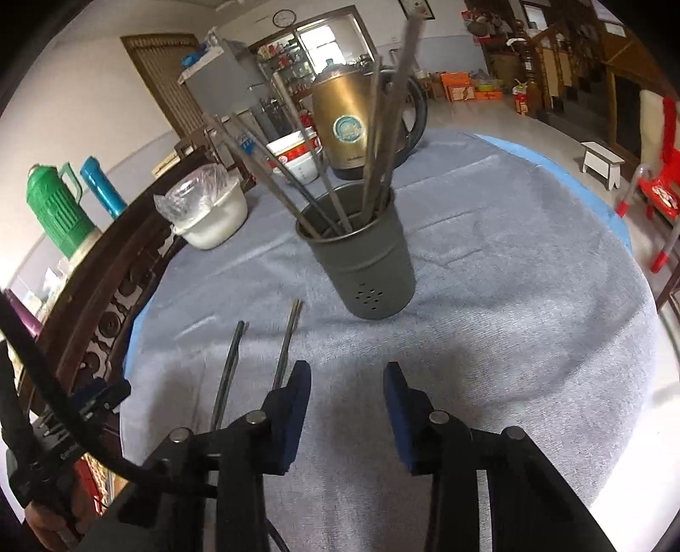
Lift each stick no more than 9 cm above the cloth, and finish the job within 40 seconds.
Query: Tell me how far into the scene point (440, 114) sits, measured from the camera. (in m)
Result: Point (440, 114) is at a depth of 2.409 m.
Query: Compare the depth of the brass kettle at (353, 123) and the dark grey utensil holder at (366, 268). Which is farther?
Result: Between the brass kettle at (353, 123) and the dark grey utensil holder at (366, 268), the one lying at greater depth is the brass kettle.
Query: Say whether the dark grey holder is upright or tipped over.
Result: Upright
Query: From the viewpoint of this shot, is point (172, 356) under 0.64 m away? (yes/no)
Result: yes
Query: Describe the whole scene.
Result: A table covered with a grey cloth stands in a home, with a holder of thin sticks, a kettle and a few containers on it. Black gripper fingers reach in from the bottom of the view. Behind the table are a wall clock, a staircase, a small white stool and a red chair.
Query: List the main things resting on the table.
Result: A dark grey holder with sticks in it, two loose sticks, a gold kettle, a white bowl with a clear plastic bag, and a white and red tub.
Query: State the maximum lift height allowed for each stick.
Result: Each stick may be lifted no more than 9 cm above the cloth.
